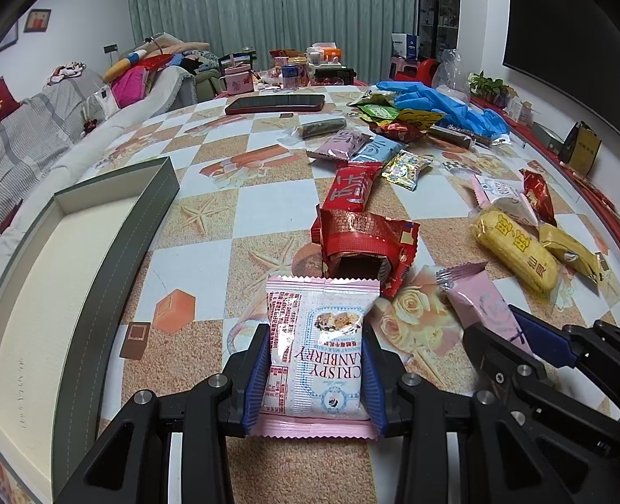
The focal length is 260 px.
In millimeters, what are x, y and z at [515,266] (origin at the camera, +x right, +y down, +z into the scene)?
(142, 7, 137)

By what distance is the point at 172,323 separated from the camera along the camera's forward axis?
0.428 feet

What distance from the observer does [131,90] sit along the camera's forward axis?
3.748 ft

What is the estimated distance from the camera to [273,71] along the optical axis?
0.952m

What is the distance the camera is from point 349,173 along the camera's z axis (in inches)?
7.50

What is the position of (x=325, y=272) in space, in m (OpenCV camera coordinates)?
(0.009, 0.011, 0.142)

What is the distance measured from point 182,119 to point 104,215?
0.279 m

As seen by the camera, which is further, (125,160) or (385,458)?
(125,160)

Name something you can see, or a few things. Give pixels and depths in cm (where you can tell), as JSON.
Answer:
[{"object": "yellow corn-shaped pack", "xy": [514, 249], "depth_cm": 13.7}, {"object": "red open wrapper", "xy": [361, 241], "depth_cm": 13.0}, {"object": "dark phone", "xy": [275, 103], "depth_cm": 36.6}, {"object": "open grey box", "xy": [68, 283]}, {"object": "red bar", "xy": [353, 186], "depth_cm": 17.4}]

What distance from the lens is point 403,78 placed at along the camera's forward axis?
201.7 centimetres

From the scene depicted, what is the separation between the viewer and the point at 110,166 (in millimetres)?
299

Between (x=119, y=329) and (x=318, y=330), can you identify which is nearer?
(x=318, y=330)

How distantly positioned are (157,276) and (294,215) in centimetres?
10.8

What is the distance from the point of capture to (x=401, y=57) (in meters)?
2.114

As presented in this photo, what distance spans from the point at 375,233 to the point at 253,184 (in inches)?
5.06

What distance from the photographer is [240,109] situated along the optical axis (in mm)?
366

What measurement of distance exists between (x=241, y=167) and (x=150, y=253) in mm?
121

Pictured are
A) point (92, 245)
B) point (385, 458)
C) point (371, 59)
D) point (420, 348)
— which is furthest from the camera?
point (371, 59)
